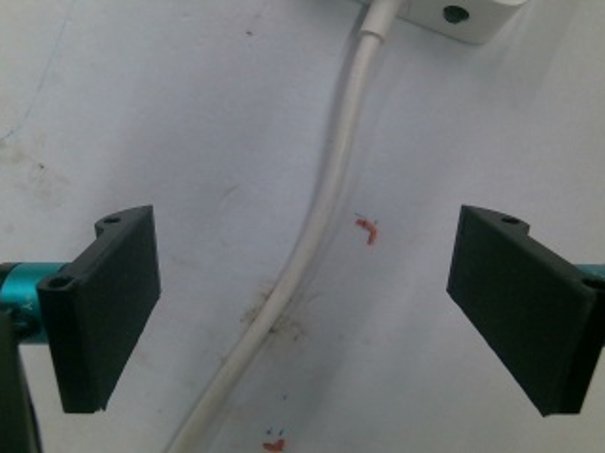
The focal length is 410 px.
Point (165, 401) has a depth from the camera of 16.8 centimetres.
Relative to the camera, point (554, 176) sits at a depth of 16.7 centimetres.
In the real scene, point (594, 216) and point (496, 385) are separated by 7.6 centimetres, point to point.
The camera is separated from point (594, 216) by 16.7 centimetres.
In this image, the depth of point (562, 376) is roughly 7.7 centimetres.
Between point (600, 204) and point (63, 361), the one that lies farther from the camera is point (600, 204).
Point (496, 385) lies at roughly 16.8 centimetres from the camera.
